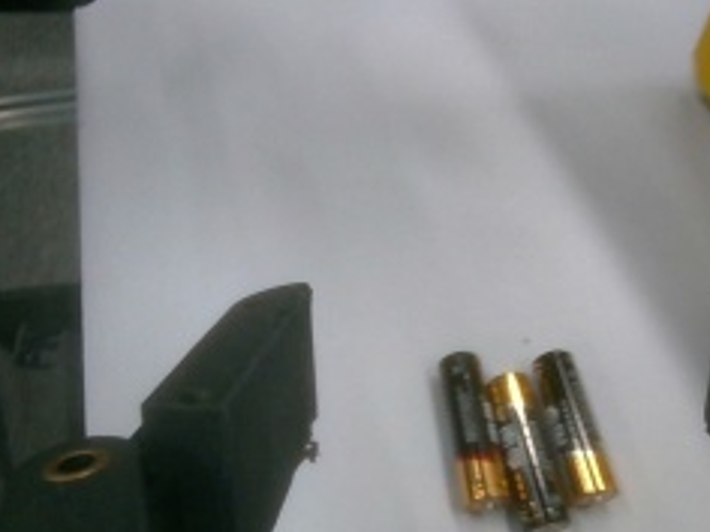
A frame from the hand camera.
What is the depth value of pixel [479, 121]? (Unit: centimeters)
Approximately 29.7 cm
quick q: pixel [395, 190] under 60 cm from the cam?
Yes
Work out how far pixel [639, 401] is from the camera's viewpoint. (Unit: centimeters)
Approximately 20.7 cm
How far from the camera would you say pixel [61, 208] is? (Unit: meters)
Approximately 1.092 m
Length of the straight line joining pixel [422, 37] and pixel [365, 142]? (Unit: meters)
Approximately 0.087 m
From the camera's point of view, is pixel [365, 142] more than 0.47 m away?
No
